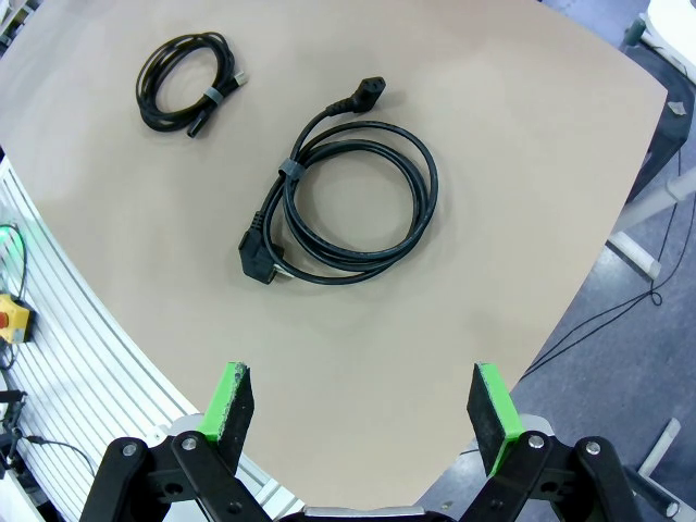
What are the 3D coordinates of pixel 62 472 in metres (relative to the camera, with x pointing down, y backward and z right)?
(0.405, -0.554, -0.574)

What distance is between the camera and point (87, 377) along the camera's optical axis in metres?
0.561

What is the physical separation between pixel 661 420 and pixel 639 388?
18.0 centimetres

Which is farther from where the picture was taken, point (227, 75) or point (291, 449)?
point (227, 75)

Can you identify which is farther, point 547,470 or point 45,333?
point 45,333

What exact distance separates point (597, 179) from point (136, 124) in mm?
533

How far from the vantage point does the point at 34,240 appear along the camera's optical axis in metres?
0.630

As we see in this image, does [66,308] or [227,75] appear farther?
[66,308]

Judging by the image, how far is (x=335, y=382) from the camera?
0.343 m

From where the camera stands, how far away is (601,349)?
109.8cm

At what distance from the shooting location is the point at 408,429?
32.7cm

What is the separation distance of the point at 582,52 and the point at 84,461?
0.988 meters

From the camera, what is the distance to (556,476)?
0.081 meters

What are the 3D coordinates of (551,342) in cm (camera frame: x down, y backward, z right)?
(23.2, -113.4, 65.1)

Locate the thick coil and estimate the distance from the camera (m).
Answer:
[348,207], 0.361 m

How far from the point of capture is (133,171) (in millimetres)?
415

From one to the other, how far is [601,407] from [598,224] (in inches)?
43.25

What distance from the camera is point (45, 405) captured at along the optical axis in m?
0.578

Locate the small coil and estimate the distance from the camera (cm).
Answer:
(185, 82), 41.9 cm
